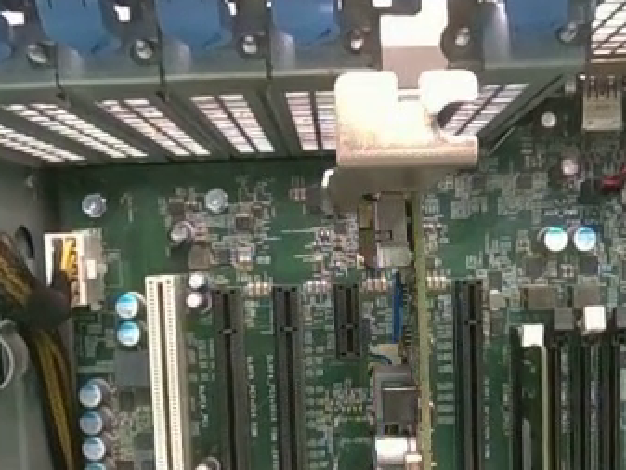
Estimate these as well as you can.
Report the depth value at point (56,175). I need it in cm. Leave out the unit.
25.5
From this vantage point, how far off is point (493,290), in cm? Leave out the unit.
24.8
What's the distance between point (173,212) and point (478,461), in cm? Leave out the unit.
13.5
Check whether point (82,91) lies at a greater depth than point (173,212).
No.
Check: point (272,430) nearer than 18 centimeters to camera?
No.
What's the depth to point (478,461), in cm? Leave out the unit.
24.3
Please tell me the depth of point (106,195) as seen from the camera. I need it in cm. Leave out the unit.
25.4
